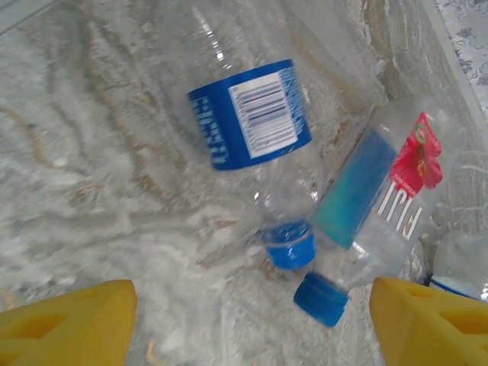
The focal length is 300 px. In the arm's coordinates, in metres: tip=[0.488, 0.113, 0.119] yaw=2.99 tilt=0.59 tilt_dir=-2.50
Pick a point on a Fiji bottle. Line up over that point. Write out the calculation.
Fiji bottle: pixel (390, 190)
Going straight down, the gripper lands at: (182, 236)
Gap right in the picture: about 0.112 m
Gap up in the picture: about 0.027 m
Picture right, in the arm's axes = (cos(yaw), sin(yaw)) = (cos(2.99), sin(2.99)) = (-0.989, 0.151)
Picture up, in the arm's axes = (-sin(yaw), cos(yaw)) = (-0.151, -0.989)
Move = gap right * picture right + gap up * picture up = 0.112 * (-0.989, 0.151) + 0.027 * (-0.151, -0.989) = (-0.115, -0.010) m
New position = tip + move = (0.488, 0.113) + (-0.115, -0.010) = (0.373, 0.103) m
Length of the move = sqrt((-0.115)^2 + (-0.010)^2) = 0.115 m
Lined up to begin with (within 0.02 m)? 0.115 >= 0.02, so no
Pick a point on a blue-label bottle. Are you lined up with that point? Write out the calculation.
Blue-label bottle: pixel (251, 114)
Going straight down, the gripper lands at: (182, 236)
Gap right in the picture: about 0.018 m
Gap up in the picture: about 0.065 m
Picture right, in the arm's axes = (cos(yaw), sin(yaw)) = (cos(2.99), sin(2.99)) = (-0.989, 0.151)
Picture up, in the arm's axes = (-sin(yaw), cos(yaw)) = (-0.151, -0.989)
Move = gap right * picture right + gap up * picture up = 0.018 * (-0.989, 0.151) + 0.065 * (-0.151, -0.989) = (-0.028, -0.062) m
New position = tip + move = (0.488, 0.113) + (-0.028, -0.062) = (0.460, 0.051) m
Length of the move = sqrt((-0.028)^2 + (-0.062)^2) = 0.068 m
Lined up (within 0.02 m)? 0.068 >= 0.02, so no
